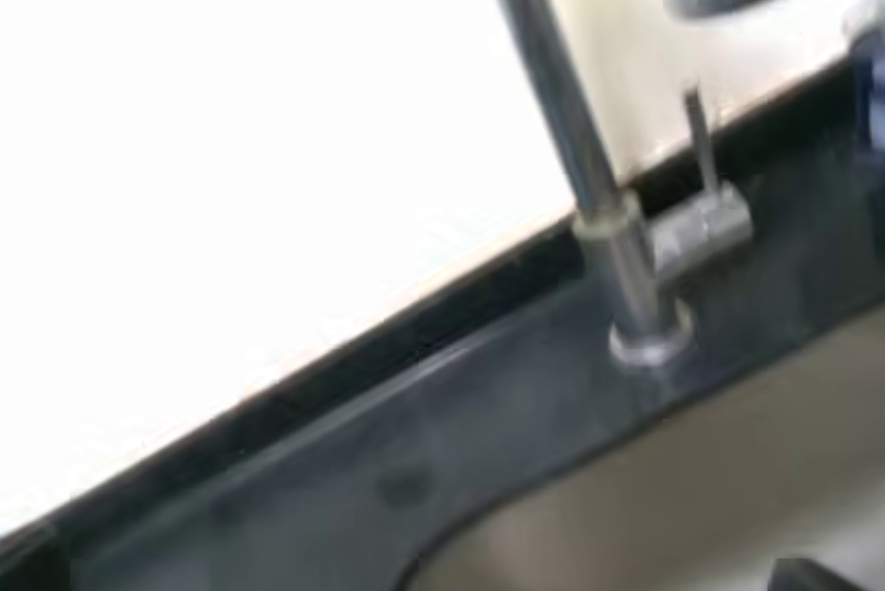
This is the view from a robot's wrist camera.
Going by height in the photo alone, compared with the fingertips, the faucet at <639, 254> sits higher.
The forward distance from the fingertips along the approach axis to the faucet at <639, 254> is 11 inches.
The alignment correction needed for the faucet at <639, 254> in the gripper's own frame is 4 inches right and 3 inches down.
